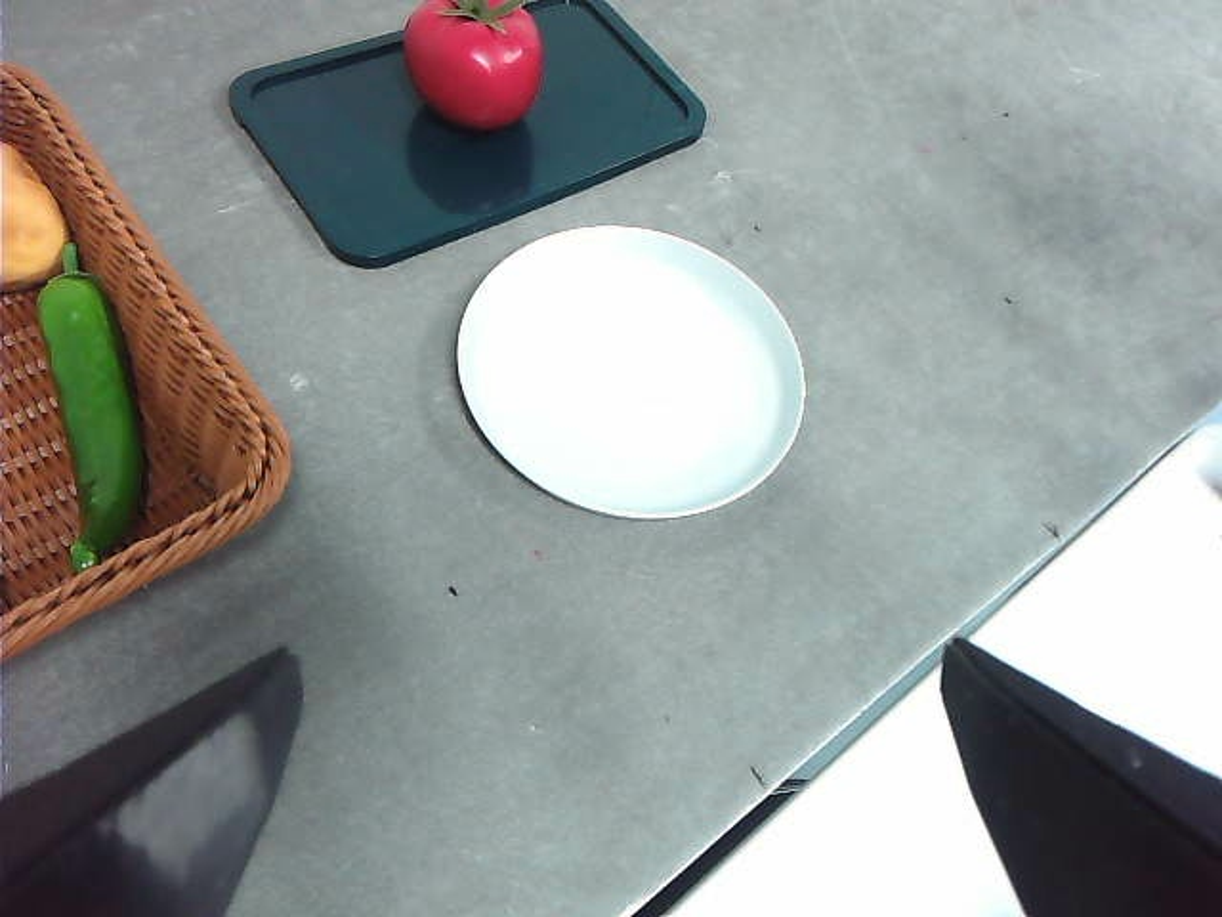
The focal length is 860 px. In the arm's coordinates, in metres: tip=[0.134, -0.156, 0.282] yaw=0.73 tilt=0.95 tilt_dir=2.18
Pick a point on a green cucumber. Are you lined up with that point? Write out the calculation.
Green cucumber: pixel (92, 411)
Where the gripper would land, going straight down: (527, 902)
Gap right in the image ~ -0.197 m
Gap up in the image ~ 0.180 m
Image right, in the arm's axes = (cos(yaw), sin(yaw)) = (cos(0.73), sin(0.73)) = (0.745, 0.667)
Image up, in the arm's axes = (-sin(yaw), cos(yaw)) = (-0.667, 0.745)
Move = gap right * image right + gap up * image up = -0.197 * (0.745, 0.667) + 0.180 * (-0.667, 0.745) = (-0.267, 0.003) m
Target = tip + move = (0.134, -0.156) + (-0.267, 0.003) = (-0.133, -0.153) m
Length of the move = sqrt((-0.267)**2 + 0.003**2) = 0.267 m
Lined up (within 0.02 m)? 0.267 >= 0.02, so no
